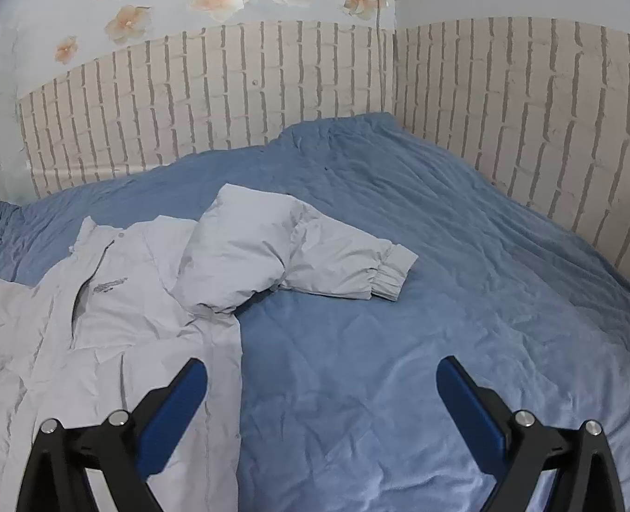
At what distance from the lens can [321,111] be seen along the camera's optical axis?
1286mm

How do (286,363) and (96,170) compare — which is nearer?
(286,363)

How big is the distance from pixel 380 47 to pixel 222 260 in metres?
1.435

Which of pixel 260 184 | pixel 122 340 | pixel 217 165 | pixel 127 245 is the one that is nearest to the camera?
pixel 122 340

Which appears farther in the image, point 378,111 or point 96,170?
point 378,111

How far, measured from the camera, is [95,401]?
8.28 inches

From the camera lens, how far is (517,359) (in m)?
0.309

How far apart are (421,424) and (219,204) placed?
39.0cm

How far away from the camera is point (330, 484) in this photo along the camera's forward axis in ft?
0.673

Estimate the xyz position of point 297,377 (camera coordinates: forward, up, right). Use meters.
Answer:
(0.318, -0.145, -0.021)

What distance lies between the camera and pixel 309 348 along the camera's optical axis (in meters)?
0.352

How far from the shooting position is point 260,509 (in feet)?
0.605

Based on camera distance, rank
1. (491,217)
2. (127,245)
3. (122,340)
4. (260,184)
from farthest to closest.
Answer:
(260,184) > (491,217) > (127,245) > (122,340)

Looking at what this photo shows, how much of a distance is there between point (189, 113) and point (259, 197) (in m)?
0.982

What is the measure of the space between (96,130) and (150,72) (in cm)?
35.8

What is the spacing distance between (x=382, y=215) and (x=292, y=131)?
29.07 inches

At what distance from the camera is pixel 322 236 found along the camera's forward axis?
1.518ft

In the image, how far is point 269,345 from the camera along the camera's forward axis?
36.0 centimetres

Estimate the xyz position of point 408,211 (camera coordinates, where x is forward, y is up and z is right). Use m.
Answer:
(0.655, 0.108, 0.225)

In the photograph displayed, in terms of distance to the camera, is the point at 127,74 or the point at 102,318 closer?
the point at 102,318

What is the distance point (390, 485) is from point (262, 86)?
1.401 metres

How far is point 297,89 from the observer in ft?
3.907

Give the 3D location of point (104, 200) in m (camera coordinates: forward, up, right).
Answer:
(0.806, 0.213, -0.753)
